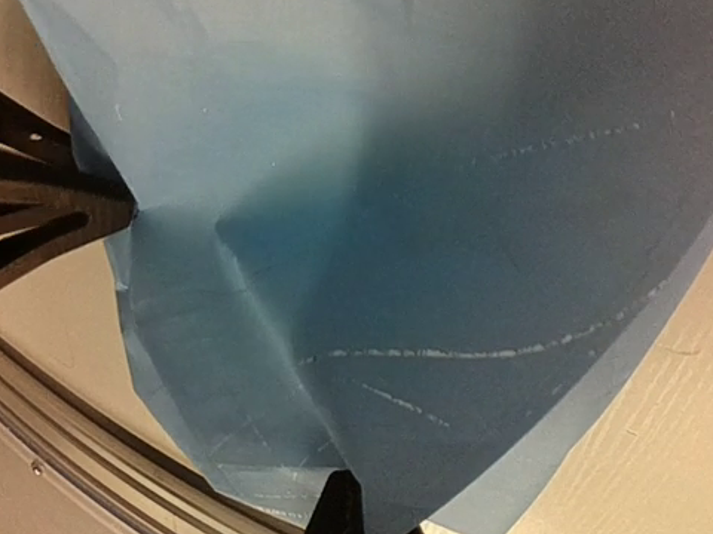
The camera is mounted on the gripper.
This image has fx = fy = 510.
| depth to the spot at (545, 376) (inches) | 5.3 |
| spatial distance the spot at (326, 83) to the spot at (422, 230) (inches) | 1.8 |
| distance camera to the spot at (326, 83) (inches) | 5.0 |
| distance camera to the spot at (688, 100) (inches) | 4.0 |
